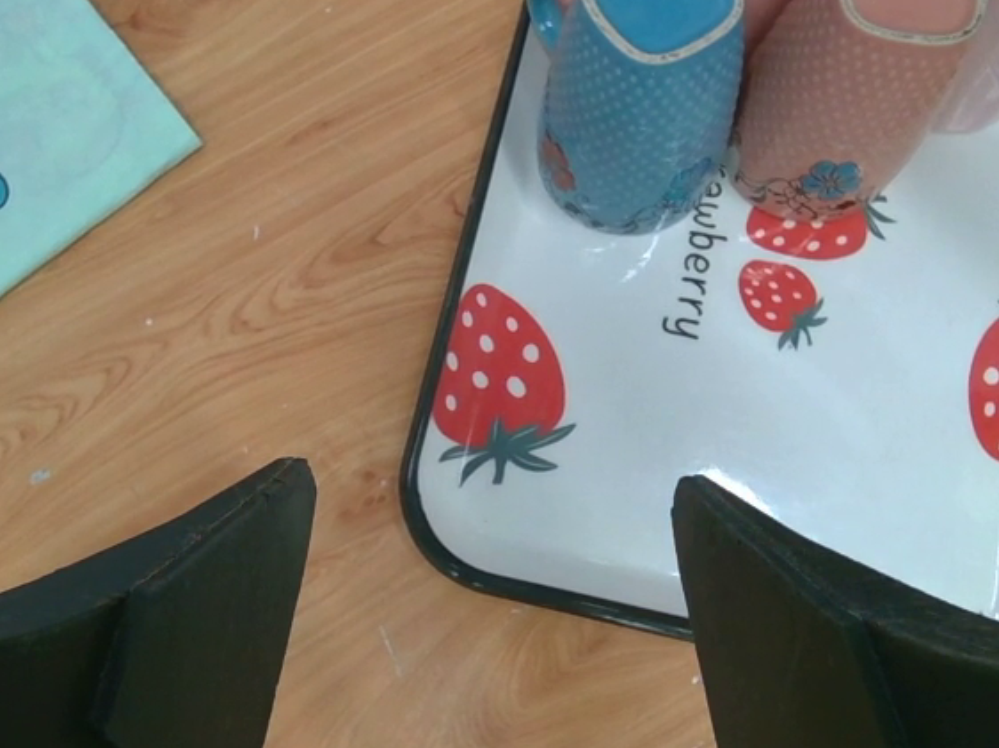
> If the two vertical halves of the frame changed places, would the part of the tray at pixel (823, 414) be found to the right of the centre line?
no
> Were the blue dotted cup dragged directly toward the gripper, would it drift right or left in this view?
left
